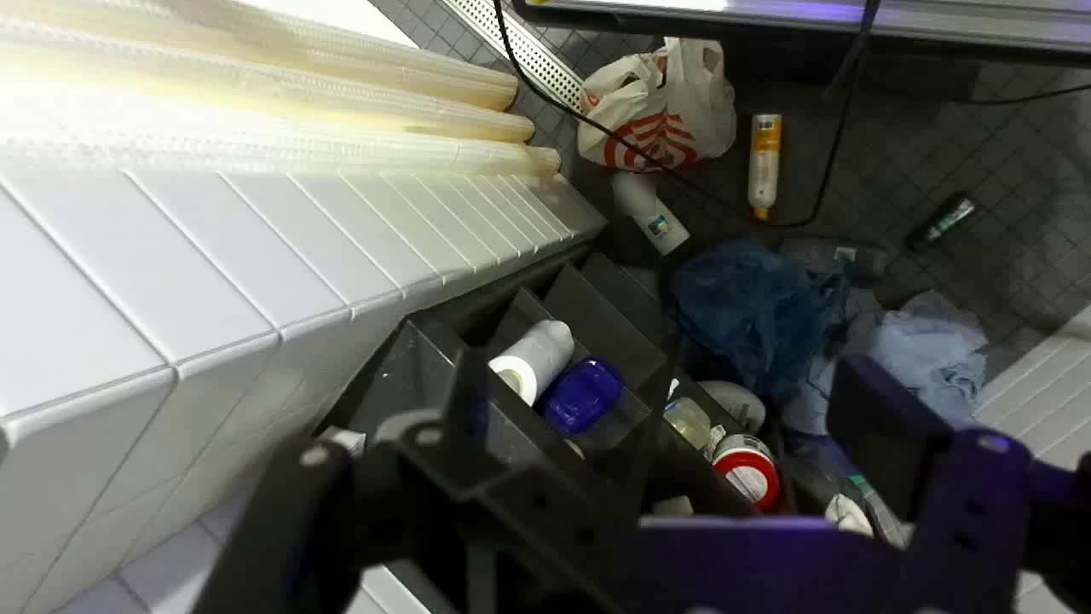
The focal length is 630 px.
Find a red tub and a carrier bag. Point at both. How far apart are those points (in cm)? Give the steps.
Red tub: at (749, 474), depth ≈ 95.1 cm
Carrier bag: at (656, 112), depth ≈ 113.2 cm
Gap in the image plane ≈ 61.8 cm
Depth gap = 113.2 − 95.1 = 18.1 cm
Total distance = √(gap in the image plane² + depth gap²) = √(61.8² + 18.1²) = 64.4 cm
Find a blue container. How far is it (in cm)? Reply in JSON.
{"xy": [583, 396], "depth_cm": 82.0}
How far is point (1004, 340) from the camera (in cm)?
120.0
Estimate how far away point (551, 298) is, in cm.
113.5
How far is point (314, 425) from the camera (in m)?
0.63
